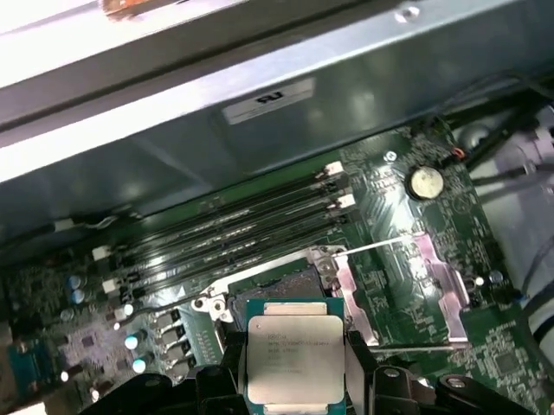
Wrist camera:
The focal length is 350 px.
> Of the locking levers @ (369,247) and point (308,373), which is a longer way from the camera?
the locking levers @ (369,247)
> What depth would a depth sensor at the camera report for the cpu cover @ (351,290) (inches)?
8.0 inches
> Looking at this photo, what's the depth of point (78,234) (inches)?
8.0 inches
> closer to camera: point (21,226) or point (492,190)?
point (21,226)
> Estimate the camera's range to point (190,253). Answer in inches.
8.5 inches
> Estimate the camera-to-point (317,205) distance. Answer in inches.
8.5 inches
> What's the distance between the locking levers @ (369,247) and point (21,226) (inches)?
7.3 inches
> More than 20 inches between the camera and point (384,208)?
no
